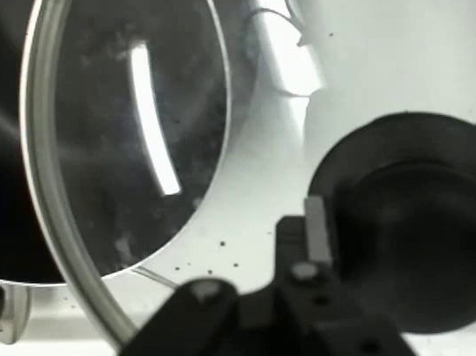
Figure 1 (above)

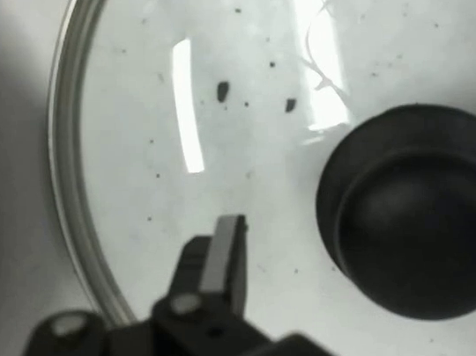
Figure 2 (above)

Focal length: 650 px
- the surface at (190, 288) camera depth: 4.9 inches
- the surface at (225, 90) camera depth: 8.6 inches
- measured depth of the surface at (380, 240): 7.0 inches
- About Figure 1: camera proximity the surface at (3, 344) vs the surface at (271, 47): The surface at (271, 47)
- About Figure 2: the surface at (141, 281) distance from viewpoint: 9.6 inches
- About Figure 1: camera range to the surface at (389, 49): 14.0 inches
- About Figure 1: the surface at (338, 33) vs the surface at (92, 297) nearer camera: The surface at (92, 297)
